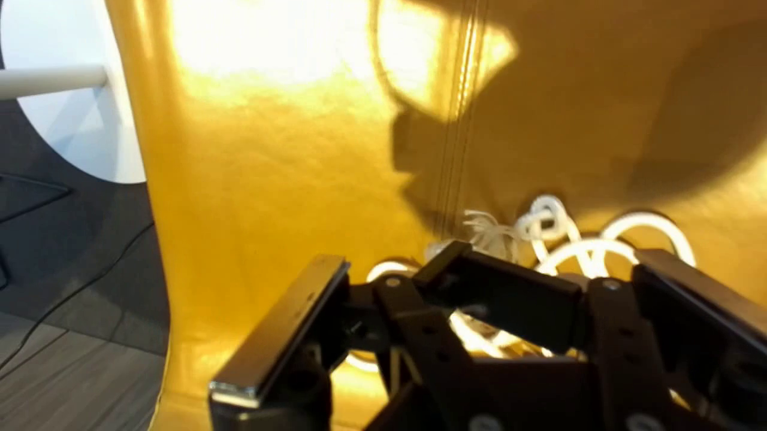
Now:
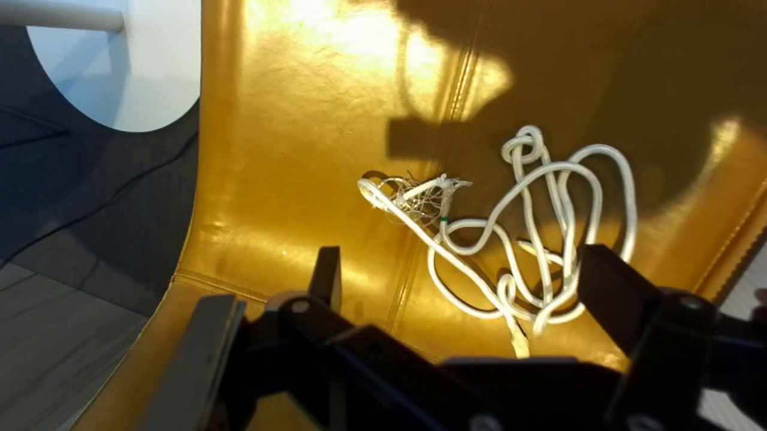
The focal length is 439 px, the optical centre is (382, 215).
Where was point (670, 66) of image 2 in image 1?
[727, 107]
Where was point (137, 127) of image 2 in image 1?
[138, 177]
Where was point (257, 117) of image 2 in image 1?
[219, 216]
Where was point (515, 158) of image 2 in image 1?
[533, 235]
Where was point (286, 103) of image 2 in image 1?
[249, 197]
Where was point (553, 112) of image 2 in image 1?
[574, 177]
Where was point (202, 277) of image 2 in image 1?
[189, 398]
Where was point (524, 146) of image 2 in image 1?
[542, 221]
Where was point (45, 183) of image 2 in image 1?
[60, 243]
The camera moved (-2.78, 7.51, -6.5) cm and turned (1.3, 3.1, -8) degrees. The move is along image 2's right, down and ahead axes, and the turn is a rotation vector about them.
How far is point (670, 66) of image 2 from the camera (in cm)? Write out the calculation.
Match in image 1: (727, 107)
Lens distortion: small
With the camera's turn undone = (727, 107) rotated by (-1.3, -3.1, 8) degrees = (699, 167)
Disparity in y = 167 - 66 = 101 px
Pixels from centre = 167 - 215 = -48 px
Depth = (focal length * move down - pixels from centre * move ahead) / disparity = (439 * 7.51 - (-48) * (-6.5)) / 101 = (3296.89 - 312) / 101 = 2984.89 / 101 = 29.6 cm
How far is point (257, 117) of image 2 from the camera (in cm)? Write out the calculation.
Match in image 1: (219, 216)
Lens distortion: small
With the camera's turn undone = (219, 216) rotated by (-1.3, -3.1, 8) degrees = (192, 201)
Disparity in y = 201 - 117 = 84 px
Pixels from centre = 201 - 215 = -14 px
Depth = (focal length * move down - pixels from centre * move ahead) / disparity = (439 * 7.51 - (-14) * (-6.5)) / 84 = (3296.89 - 91) / 84 = 3205.89 / 84 = 38.2 cm
